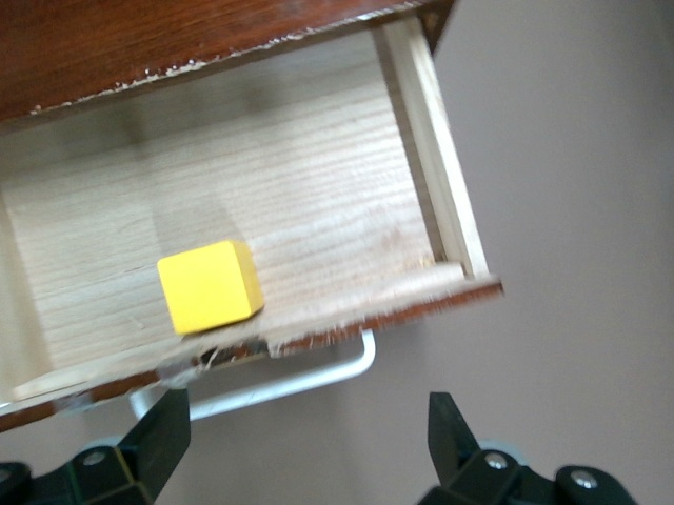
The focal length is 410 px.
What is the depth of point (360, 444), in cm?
39.9
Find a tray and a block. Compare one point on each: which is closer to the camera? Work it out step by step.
Tray: at (316, 189), depth ≈ 30.2 cm
Block: at (209, 286), depth ≈ 25.0 cm
Depths: 25.0 < 30.2
Closer: block
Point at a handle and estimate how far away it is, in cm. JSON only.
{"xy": [305, 379], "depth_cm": 27.3}
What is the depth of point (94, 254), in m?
0.301
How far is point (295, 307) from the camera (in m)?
0.293
